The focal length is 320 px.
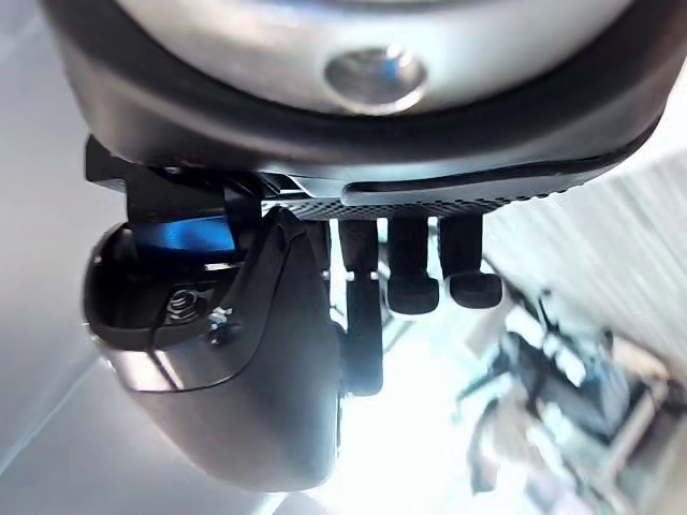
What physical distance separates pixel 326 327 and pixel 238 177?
4.0 cm

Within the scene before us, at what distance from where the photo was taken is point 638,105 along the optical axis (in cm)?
5.1

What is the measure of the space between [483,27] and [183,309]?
5.8 centimetres

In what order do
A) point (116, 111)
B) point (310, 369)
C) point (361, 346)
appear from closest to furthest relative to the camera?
point (116, 111) → point (310, 369) → point (361, 346)

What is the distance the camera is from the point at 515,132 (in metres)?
0.049

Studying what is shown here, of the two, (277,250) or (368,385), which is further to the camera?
(368,385)

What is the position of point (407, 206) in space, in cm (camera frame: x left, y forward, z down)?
(-1.5, 8.5, -1.5)

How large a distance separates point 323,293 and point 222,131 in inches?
1.71

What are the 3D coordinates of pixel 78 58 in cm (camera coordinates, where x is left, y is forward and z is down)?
(3.6, 4.1, -2.7)

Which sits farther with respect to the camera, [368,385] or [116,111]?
[368,385]

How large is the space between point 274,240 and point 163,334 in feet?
0.081

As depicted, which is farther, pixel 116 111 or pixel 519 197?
pixel 519 197

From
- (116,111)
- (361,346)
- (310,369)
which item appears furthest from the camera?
(361,346)

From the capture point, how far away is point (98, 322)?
52 mm

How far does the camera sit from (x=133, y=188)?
56 millimetres

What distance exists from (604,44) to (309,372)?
0.074 meters

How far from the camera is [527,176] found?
62mm

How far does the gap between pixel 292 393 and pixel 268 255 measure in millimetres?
28

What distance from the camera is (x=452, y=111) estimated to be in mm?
48

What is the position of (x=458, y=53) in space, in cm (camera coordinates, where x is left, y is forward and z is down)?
(-1.4, 4.1, -2.7)

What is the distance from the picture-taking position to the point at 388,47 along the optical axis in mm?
40

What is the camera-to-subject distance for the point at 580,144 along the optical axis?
0.054 metres

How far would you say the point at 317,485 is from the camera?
0.265 feet
